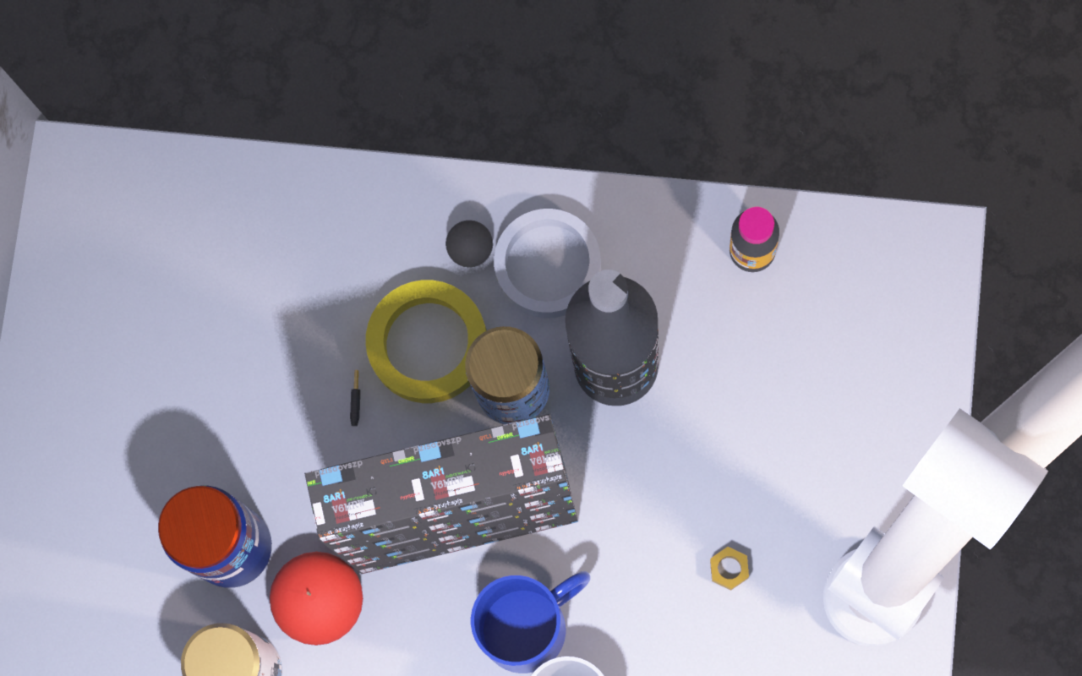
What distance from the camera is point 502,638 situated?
6.534ft

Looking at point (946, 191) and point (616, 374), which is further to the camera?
point (946, 191)

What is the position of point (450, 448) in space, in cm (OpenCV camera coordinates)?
(-7.0, 8.6, 177.0)

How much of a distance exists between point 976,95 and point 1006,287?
9.62 inches

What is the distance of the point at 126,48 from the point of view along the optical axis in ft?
9.385

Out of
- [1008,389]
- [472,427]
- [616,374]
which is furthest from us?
[1008,389]

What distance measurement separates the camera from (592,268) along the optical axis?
2.035m

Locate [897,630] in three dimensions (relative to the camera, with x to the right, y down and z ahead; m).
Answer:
(0.287, 0.236, 1.831)

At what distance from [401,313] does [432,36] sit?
859mm

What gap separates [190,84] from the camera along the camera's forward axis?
112.06 inches

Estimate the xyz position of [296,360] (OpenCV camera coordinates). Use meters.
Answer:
(-0.221, 0.020, 2.057)

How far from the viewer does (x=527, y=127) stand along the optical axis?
2.811 m

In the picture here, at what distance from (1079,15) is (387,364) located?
119.1cm

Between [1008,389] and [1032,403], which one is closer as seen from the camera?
[1032,403]

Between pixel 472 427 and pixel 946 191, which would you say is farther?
pixel 946 191

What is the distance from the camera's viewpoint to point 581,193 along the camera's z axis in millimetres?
2075

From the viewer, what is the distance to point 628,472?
2.020m

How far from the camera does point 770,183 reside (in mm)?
2780

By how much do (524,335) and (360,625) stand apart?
304 millimetres

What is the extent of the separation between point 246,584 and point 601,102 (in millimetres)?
1007

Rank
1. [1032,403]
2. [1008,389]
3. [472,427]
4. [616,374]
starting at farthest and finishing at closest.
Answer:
[1008,389], [472,427], [616,374], [1032,403]

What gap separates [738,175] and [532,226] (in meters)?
0.773

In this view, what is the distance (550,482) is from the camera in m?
1.760
